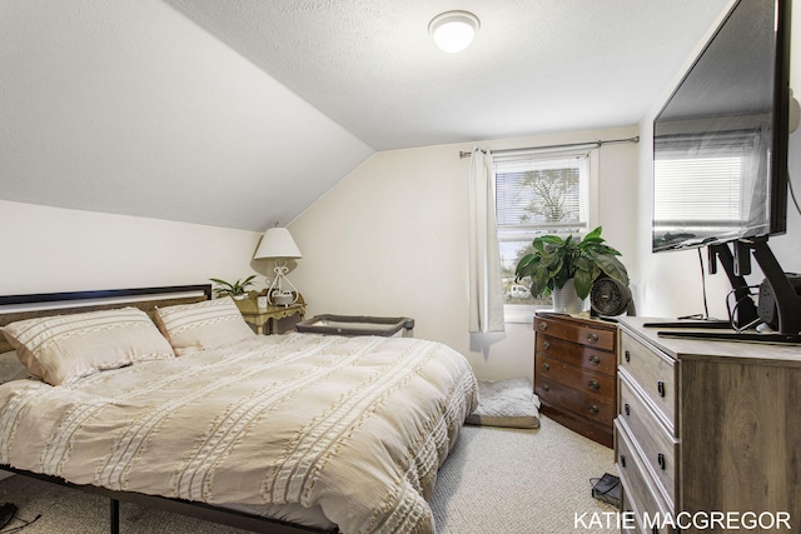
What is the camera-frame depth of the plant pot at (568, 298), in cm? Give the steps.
Opposite edges: (570, 278), (570, 314)
Actual size across the line of sight ~ 26.6 cm
Apparent size = 314 - 278 = 36 px
Focal length ~ 370 px
Depth = focal length * actual size / apparent size = 370 * 26.6 / 36 = 273.4 cm
